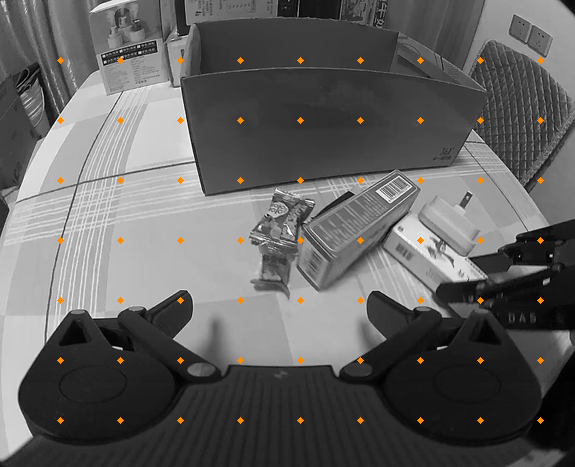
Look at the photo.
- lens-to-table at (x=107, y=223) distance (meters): 0.236
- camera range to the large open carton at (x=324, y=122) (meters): 0.220
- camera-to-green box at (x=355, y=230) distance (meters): 0.181
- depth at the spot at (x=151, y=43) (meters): 0.344
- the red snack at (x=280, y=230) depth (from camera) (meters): 0.228
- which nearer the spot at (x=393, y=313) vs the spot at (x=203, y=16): spot at (x=393, y=313)
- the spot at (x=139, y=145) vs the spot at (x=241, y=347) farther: spot at (x=139, y=145)
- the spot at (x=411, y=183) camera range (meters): 0.213
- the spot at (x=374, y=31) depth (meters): 0.324
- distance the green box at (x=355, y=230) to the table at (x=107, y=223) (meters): 0.237
